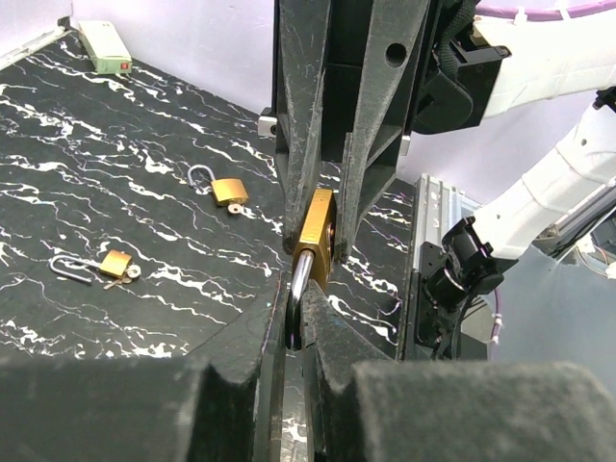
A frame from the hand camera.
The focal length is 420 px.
> Next: depth of the spot at pixel (427, 30) minus depth of the held padlock at (319, 226). No need to be exact.
around 0.04 metres
> Range to the spot at pixel (43, 319)? No need to be exact.
around 0.42 metres
> Roughly how far is the spot at pixel (554, 304) from the held padlock at (319, 226) in the actual scene? No need to be exact.
around 0.75 metres
> Roughly how far is the spot at pixel (140, 100) from the spot at pixel (206, 249) in the actual scene? No need to be exact.
around 0.32 metres
> From where this photo was taken, how far away is the spot at pixel (554, 304)? No need to be exact.
around 0.74 metres
